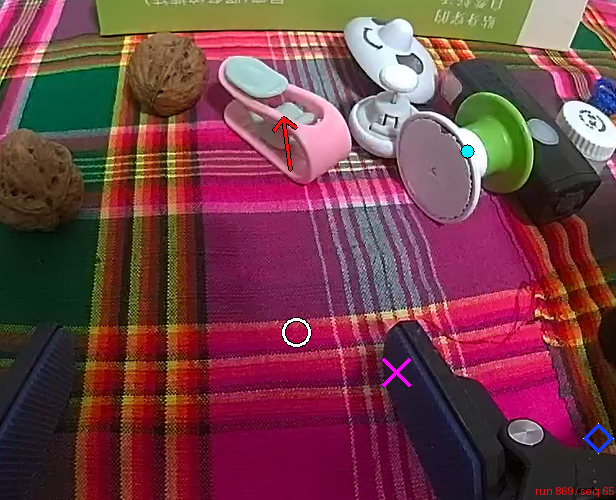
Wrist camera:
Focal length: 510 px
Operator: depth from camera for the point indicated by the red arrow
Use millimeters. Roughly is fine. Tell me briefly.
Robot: Around 144 mm.
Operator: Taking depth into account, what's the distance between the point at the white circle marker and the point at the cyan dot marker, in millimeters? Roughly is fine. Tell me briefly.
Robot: Roughly 65 mm.
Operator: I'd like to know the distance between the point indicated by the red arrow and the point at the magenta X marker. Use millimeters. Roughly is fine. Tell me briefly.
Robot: Close to 78 mm.
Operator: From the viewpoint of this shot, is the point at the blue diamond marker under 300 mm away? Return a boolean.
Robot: true
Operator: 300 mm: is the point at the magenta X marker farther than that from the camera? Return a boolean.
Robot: false
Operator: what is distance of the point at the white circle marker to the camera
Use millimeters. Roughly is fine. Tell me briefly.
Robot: Its depth is about 127 mm.
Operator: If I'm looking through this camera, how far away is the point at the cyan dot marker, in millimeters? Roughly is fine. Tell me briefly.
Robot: Estimated at 129 mm.
